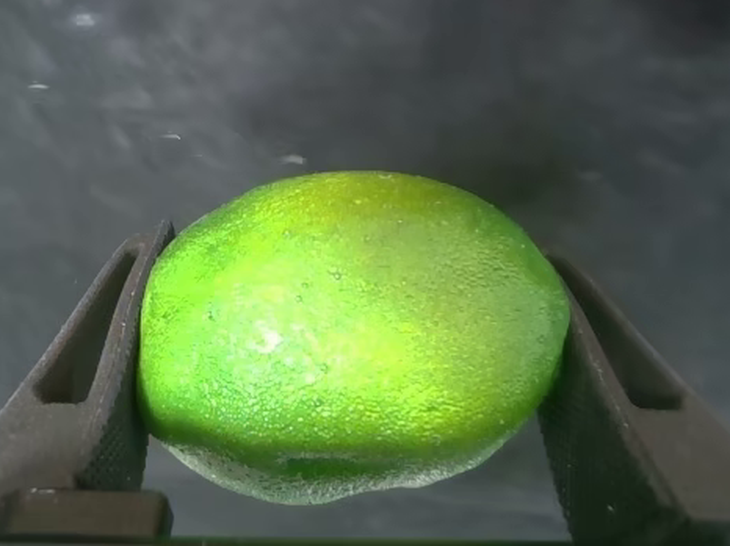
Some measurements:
1. To pick up the green fruit, how wide is it across (cm)? No need to be exact.
7 centimeters, roughly.
2. Can you tell how far the green fruit is from the camera (cm)? No need to be exact.
Roughly 7 centimeters.
